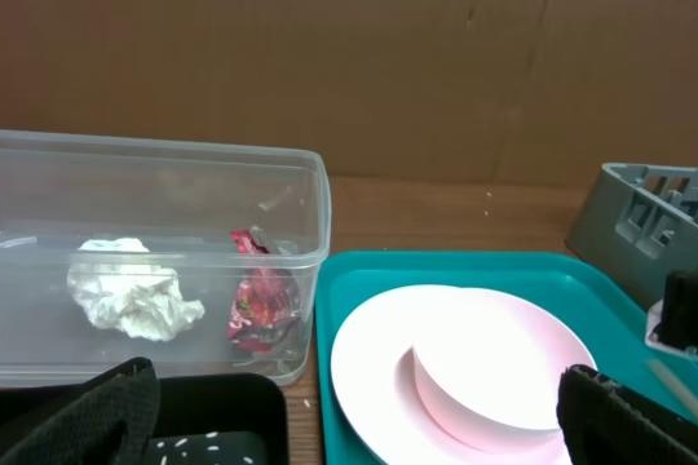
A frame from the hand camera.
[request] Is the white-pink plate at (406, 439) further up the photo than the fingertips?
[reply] No.
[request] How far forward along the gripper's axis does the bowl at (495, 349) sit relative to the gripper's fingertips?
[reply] 177 mm.
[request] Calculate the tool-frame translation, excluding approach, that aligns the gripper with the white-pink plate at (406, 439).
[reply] 28 mm to the right and 151 mm down.
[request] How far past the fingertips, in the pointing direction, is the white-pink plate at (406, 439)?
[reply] 102 mm.
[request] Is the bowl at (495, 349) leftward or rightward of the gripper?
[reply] Right.
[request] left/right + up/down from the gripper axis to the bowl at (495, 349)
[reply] 103 mm to the right and 147 mm down.
